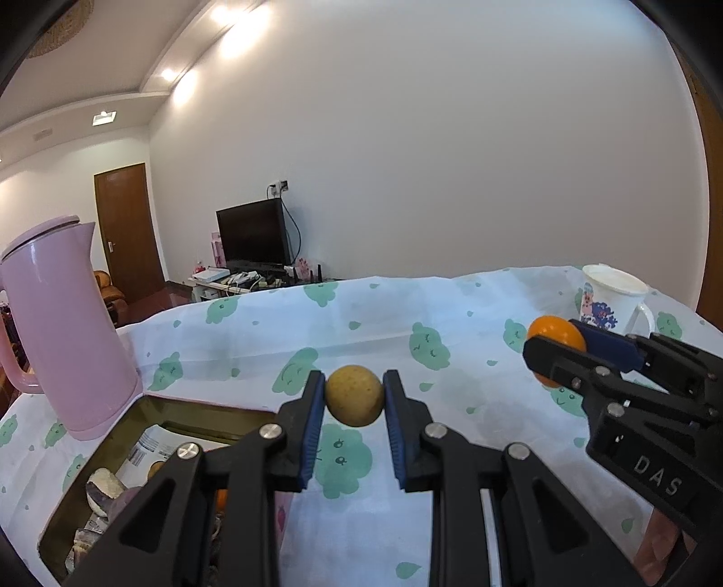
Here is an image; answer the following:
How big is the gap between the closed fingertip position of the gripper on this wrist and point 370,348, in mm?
175

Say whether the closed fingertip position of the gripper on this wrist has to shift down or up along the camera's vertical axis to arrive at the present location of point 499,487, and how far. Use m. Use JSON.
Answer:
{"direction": "down", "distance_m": 0.017}

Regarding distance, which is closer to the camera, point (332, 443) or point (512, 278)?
point (332, 443)

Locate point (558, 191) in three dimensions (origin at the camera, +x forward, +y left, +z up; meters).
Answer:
(0.848, -0.860, 0.496)

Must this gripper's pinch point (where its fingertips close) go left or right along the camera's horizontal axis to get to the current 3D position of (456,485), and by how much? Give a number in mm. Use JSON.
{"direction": "right", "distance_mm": 26}

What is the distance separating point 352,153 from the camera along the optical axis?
1310 mm

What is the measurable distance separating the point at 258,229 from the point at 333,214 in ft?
1.842

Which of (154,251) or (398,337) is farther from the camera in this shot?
(154,251)

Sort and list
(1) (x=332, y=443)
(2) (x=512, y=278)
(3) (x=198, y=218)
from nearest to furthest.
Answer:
(1) (x=332, y=443) < (2) (x=512, y=278) < (3) (x=198, y=218)

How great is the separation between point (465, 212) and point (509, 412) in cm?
113.0

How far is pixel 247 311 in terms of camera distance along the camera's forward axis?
325mm

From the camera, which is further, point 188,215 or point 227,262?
point 188,215

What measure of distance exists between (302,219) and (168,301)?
7.795 ft

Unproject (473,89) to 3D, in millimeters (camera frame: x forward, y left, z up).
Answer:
(851, -531, 976)

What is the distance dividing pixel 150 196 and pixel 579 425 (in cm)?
464.4

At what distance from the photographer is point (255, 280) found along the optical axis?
5.605 feet

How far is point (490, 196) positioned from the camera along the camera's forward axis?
103.6cm

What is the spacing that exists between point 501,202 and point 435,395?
111.1 centimetres

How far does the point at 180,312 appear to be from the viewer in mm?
327

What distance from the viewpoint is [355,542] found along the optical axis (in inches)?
4.73

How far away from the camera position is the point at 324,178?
146.1 cm

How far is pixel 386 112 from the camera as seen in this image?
1.116m

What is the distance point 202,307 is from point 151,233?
163.70 inches

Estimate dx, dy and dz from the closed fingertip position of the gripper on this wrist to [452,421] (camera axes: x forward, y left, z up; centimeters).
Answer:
(7.2, -8.1, -5.8)

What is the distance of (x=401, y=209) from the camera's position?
1295 mm

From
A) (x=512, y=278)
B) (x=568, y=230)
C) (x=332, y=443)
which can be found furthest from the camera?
(x=568, y=230)

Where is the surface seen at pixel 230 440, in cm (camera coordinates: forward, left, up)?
(18.9, 10.0, -10.6)
